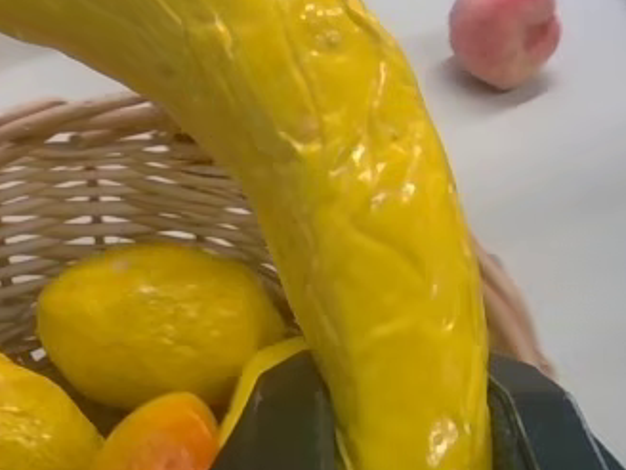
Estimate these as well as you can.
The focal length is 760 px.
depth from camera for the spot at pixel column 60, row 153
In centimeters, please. 23.0
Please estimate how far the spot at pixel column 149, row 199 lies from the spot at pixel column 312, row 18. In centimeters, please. 16.8
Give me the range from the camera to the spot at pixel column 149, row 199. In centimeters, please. 24.4
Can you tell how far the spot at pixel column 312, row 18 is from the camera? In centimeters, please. 8.5
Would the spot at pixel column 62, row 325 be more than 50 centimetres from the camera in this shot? no
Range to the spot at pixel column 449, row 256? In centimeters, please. 7.7
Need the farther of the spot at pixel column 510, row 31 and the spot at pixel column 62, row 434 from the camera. spot at pixel column 510, row 31
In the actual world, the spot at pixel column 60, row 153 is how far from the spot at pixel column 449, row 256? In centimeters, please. 17.9
